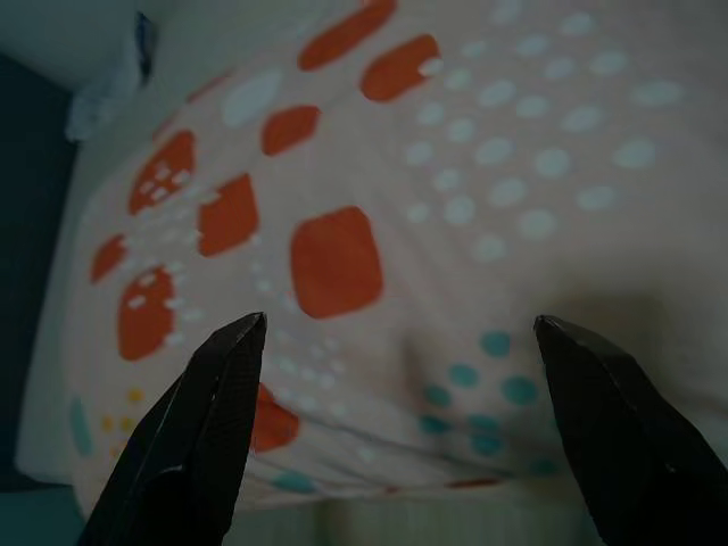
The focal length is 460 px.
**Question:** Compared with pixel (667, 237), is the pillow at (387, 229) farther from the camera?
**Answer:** Yes.

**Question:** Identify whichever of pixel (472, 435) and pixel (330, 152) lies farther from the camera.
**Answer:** pixel (330, 152)

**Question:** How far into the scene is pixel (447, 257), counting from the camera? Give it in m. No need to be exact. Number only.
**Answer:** 0.21

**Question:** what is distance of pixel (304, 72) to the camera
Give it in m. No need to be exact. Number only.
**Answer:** 0.31

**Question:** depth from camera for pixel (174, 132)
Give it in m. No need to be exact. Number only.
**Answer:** 0.38

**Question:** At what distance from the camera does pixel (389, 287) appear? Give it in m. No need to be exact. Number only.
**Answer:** 0.22

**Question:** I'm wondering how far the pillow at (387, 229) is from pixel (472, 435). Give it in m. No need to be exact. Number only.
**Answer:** 0.11

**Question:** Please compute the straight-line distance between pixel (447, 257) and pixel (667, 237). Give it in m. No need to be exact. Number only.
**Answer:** 0.08

